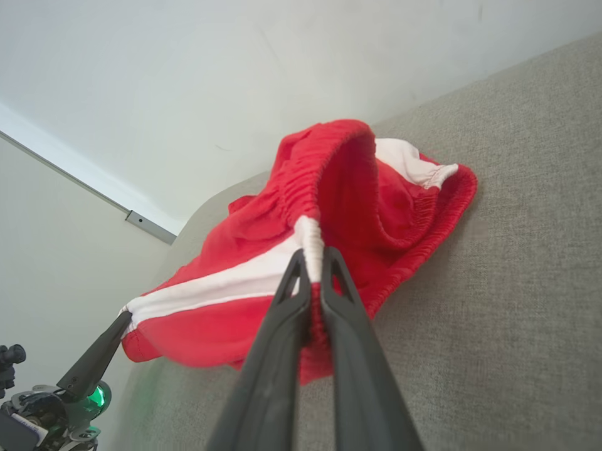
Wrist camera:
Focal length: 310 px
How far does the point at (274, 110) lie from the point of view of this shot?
Approximately 0.591 m
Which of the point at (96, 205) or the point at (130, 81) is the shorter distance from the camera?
The point at (130, 81)
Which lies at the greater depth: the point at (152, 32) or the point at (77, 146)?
The point at (77, 146)
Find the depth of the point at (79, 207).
Approximately 1.003 m
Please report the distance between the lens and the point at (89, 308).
Approximately 0.964 m
